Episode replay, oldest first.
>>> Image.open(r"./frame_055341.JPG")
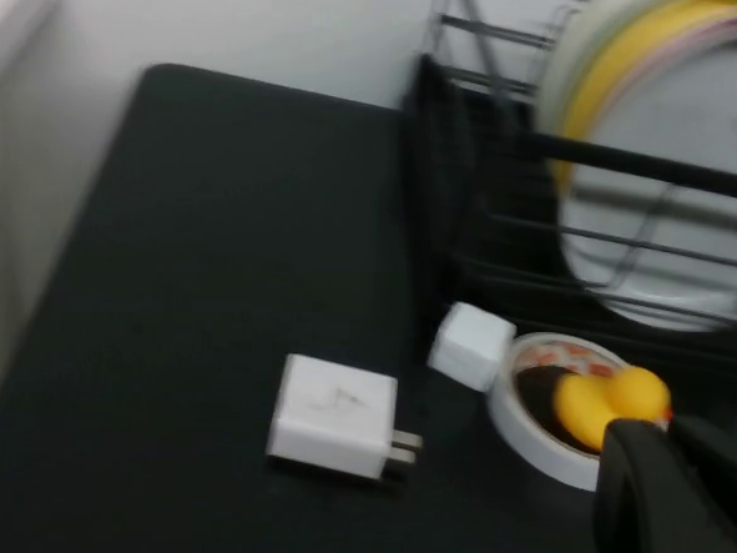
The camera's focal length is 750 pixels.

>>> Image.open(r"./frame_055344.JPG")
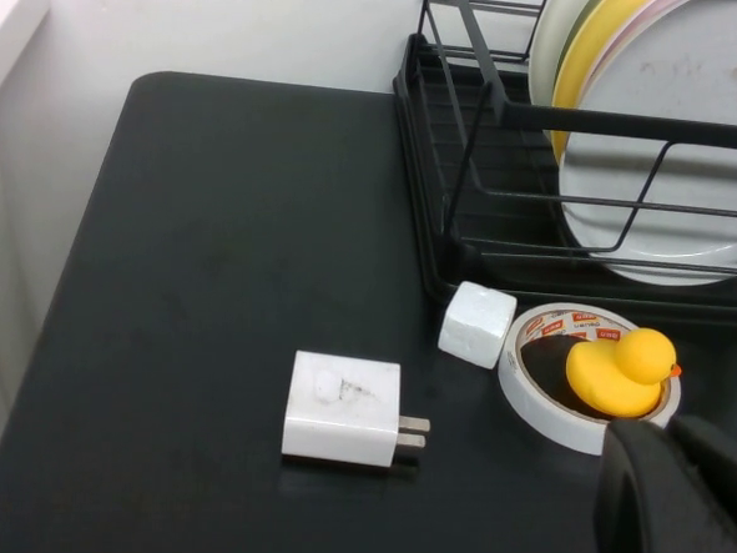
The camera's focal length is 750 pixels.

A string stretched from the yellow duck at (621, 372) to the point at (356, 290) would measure 164 mm.
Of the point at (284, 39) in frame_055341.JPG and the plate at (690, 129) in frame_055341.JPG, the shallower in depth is the plate at (690, 129) in frame_055341.JPG.
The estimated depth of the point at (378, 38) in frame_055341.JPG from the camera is 695 mm.
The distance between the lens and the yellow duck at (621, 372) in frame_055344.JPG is 398 mm.
